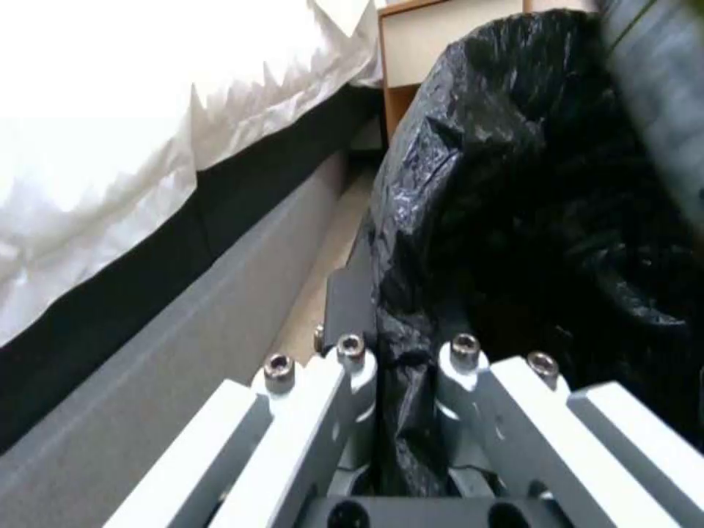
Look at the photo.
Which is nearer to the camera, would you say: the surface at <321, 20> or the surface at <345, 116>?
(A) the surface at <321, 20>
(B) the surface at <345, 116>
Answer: A
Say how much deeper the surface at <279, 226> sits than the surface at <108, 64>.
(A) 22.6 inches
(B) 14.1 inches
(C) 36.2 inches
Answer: B
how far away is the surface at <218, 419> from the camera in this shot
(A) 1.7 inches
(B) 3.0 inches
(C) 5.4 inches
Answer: B
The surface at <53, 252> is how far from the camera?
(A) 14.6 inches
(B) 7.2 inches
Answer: A
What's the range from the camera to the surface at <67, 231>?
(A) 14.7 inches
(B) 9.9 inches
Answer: A
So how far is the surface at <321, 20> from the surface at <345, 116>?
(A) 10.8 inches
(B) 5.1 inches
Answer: A
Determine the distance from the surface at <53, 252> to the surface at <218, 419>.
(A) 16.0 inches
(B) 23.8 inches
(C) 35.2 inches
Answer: A
